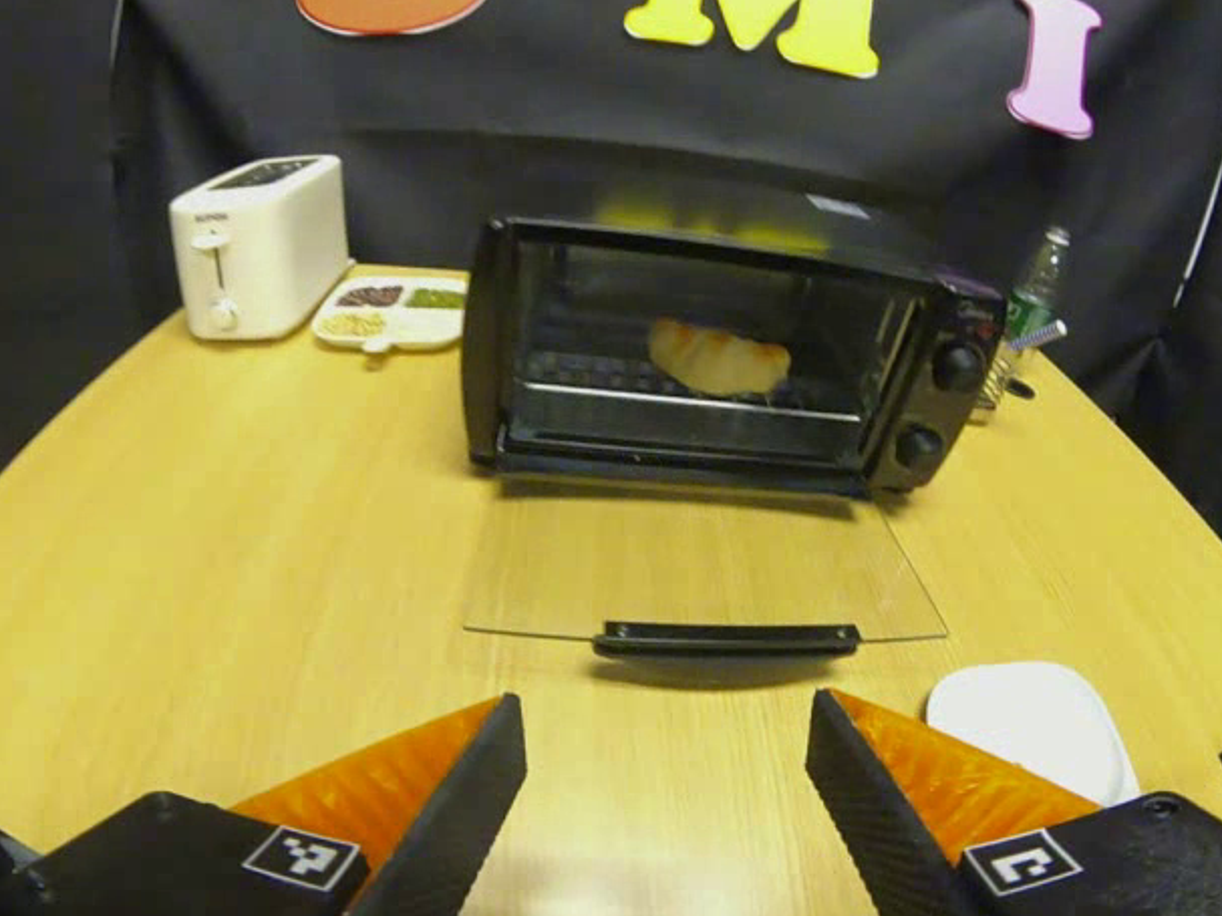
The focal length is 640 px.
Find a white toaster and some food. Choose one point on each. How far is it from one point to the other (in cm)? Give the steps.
White toaster: pixel (254, 224), depth: about 40.4 cm
Food: pixel (719, 365), depth: about 39.2 cm
Difference across the image: about 39.2 cm
Depth difference = 40.4 - 39.2 = 1.2 cm
Total distance = sqrt(difference across the image^2 + depth difference^2) = sqrt(39.2^2 + 1.2^2) = 39.2 cm
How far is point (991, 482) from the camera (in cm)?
48.8
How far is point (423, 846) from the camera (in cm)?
7.8
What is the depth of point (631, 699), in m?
0.281
